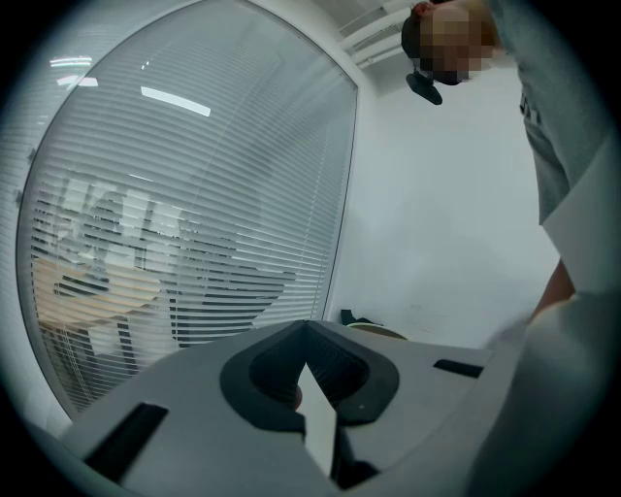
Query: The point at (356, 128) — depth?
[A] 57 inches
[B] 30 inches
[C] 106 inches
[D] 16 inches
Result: B
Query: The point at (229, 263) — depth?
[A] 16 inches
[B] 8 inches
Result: A
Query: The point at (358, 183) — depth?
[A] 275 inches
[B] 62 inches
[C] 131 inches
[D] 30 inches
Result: D
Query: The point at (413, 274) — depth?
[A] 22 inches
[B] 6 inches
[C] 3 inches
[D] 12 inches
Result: A
